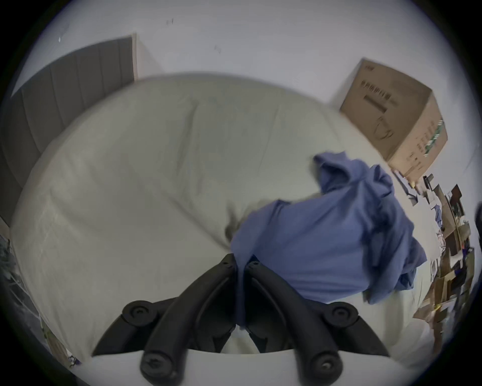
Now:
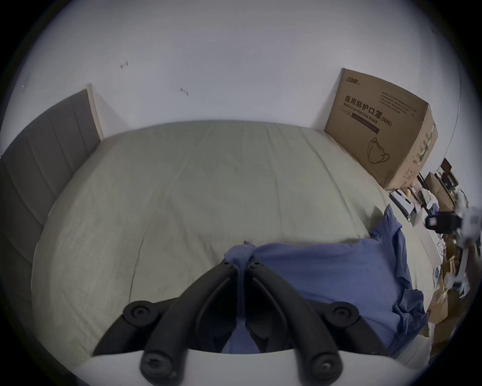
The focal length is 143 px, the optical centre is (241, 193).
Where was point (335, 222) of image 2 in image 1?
[325, 138]
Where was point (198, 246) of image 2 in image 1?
[203, 112]
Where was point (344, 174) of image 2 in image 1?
[345, 130]
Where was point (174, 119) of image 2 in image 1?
[205, 71]
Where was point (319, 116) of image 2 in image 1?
[335, 95]
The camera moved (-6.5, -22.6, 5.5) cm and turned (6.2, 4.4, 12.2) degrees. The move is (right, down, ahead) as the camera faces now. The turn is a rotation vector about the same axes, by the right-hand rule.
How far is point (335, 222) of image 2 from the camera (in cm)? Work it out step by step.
Same point in image 1: (325, 138)
Lens distortion: too large to triangulate
Depth by eye: about 30.1 cm
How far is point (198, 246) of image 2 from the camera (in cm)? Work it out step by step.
Same point in image 1: (203, 112)
Lens distortion: too large to triangulate
Depth by eye: about 24.0 cm
